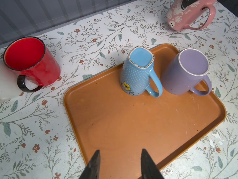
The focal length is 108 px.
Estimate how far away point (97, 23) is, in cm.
40.0
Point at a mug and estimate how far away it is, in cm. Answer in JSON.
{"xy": [187, 16], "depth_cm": 31.2}
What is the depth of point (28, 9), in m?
0.34
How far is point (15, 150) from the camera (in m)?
0.25
